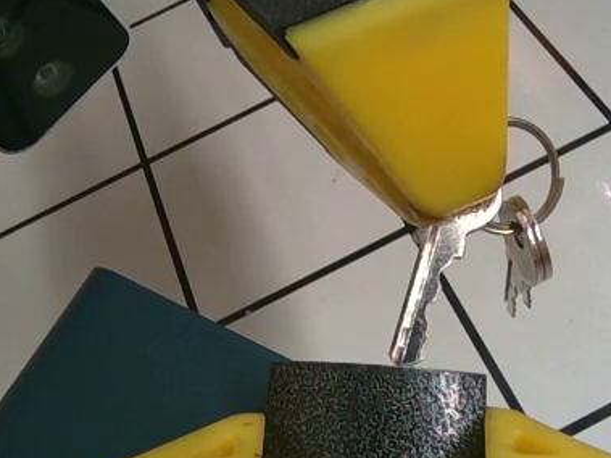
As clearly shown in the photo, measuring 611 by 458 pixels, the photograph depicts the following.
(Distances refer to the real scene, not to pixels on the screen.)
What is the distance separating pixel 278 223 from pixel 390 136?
0.192m

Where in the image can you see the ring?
(537, 160)

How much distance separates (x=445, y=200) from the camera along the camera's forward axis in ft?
0.342

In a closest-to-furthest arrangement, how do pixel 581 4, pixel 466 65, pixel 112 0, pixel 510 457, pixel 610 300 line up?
1. pixel 510 457
2. pixel 466 65
3. pixel 610 300
4. pixel 581 4
5. pixel 112 0

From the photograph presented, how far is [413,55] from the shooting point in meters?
0.094

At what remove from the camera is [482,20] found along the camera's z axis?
93mm

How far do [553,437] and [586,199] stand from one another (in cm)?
20.2

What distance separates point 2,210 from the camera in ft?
1.108

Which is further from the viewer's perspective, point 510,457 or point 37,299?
point 37,299

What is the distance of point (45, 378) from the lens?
126 mm

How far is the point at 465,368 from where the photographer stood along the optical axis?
23.8 centimetres

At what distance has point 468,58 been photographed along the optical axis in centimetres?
9.5

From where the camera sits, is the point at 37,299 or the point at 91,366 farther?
the point at 37,299

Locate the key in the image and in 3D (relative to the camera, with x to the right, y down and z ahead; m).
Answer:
(423, 289), at (0.019, 0.009, 0.099)

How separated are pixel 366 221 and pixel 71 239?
0.476ft

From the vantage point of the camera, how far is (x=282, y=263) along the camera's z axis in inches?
11.00

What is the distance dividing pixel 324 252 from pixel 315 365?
0.605 feet

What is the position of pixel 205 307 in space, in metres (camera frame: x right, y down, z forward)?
(-0.043, 0.034, 0.280)

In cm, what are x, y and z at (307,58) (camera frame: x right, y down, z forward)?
(0.0, -2.5, 9.4)
